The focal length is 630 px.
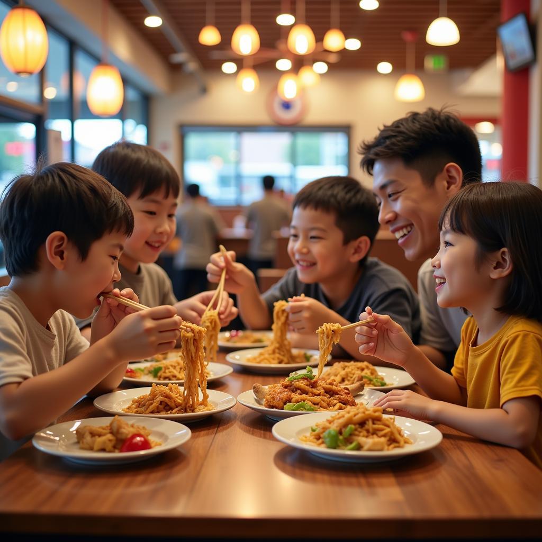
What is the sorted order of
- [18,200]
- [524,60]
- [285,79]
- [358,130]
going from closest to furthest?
[18,200] → [524,60] → [285,79] → [358,130]

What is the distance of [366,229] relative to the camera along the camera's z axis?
8.25 ft

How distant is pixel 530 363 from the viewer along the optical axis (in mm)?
1331

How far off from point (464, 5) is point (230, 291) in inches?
249

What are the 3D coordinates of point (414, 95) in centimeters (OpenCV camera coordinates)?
(187, -229, 820)

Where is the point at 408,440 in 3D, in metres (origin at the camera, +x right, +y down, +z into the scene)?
(0.26, 0.32, 1.20)

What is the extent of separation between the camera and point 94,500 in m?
0.96

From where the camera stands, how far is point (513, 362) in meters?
1.35

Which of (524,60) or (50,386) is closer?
(50,386)

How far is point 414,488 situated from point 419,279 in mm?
1471

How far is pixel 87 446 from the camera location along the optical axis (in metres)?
1.15

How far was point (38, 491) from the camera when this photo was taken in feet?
3.27

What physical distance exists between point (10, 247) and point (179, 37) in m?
7.56

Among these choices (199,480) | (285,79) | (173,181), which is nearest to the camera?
(199,480)

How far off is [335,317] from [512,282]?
70 centimetres

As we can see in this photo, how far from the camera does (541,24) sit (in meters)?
5.74

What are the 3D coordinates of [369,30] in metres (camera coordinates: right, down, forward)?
(1.32, -3.20, 8.39)

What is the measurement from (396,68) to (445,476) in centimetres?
1053

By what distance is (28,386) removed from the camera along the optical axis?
47.5 inches

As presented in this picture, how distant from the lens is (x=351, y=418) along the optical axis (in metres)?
1.20

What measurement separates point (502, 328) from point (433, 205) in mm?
782

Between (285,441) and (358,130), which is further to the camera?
(358,130)
